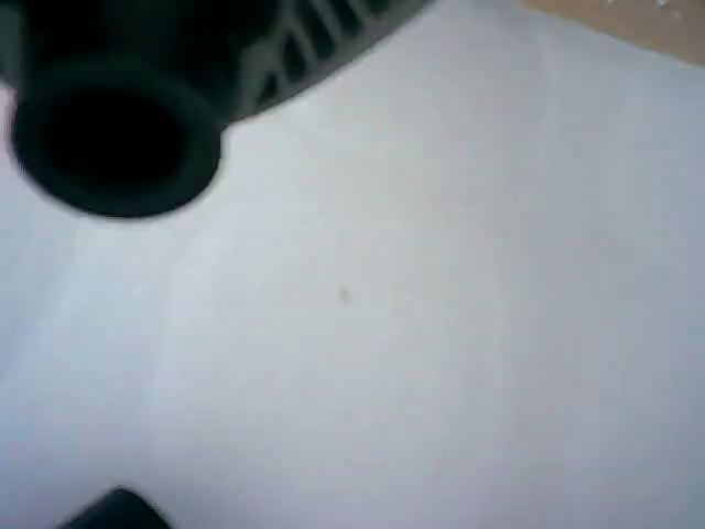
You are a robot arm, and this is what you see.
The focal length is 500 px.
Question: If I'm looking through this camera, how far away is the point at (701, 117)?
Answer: I'd estimate 16 centimetres.

